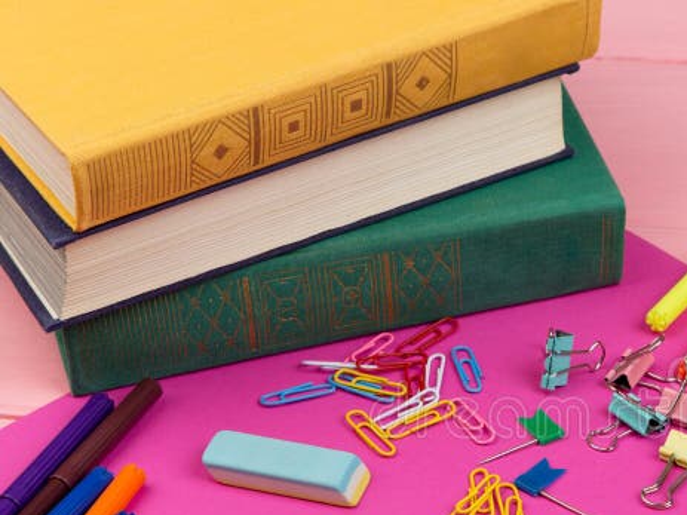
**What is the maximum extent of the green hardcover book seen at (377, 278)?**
Around 19.5 centimeters, longest side.

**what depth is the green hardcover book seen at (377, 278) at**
Roughly 72.8 centimeters.

